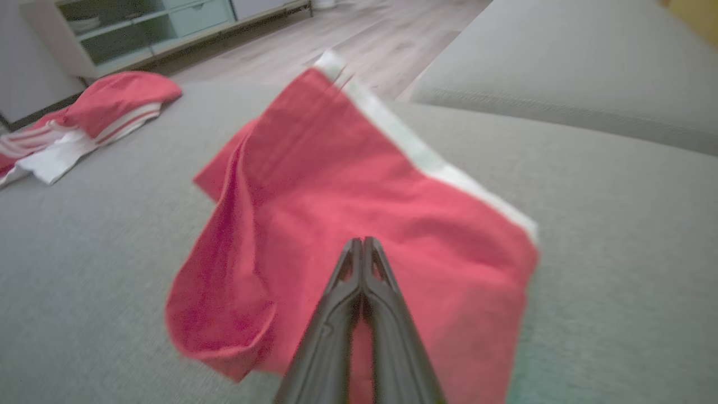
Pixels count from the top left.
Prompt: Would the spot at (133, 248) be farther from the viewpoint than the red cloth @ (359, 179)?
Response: Yes.

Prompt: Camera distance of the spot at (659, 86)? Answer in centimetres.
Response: About 37.9 cm.

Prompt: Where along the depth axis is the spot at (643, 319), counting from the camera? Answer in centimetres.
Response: About 13.7 cm.

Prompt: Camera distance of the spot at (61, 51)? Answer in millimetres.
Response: About 1372 mm.

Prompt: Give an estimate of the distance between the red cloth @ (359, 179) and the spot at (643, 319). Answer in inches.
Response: About 6.5 in.

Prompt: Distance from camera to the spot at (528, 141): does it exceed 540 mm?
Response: No.

